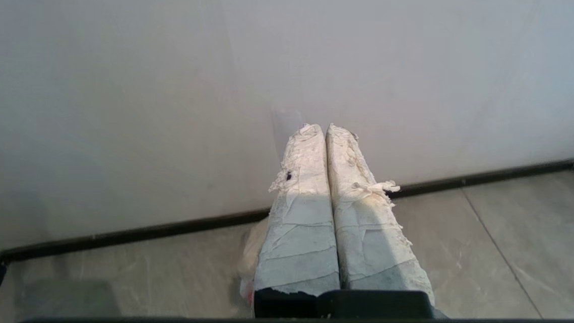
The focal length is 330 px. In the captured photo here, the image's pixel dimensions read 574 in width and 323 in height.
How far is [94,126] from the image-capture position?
0.575 m

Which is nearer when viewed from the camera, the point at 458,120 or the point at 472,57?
the point at 472,57

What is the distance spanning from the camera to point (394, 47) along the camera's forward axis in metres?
0.547

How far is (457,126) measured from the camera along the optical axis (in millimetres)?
727

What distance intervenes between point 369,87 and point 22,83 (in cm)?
56.6

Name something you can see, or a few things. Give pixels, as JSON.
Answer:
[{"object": "bag", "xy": [251, 254]}]

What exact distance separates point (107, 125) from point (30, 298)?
526mm

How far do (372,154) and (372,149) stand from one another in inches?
0.81

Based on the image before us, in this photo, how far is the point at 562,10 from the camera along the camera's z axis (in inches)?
21.35

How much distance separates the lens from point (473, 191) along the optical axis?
0.915 meters

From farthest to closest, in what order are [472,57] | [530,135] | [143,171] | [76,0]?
[530,135]
[143,171]
[472,57]
[76,0]

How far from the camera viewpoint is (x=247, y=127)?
24.89 inches

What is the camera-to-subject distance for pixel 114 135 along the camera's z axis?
59.7 cm

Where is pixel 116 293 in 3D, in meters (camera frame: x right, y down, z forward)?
(-0.402, 0.310, 0.782)

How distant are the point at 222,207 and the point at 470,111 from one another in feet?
2.024

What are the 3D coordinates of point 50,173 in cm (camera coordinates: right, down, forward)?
(-46.1, 2.3, 64.5)

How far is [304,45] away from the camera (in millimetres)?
518

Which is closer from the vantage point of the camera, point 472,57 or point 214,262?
point 472,57
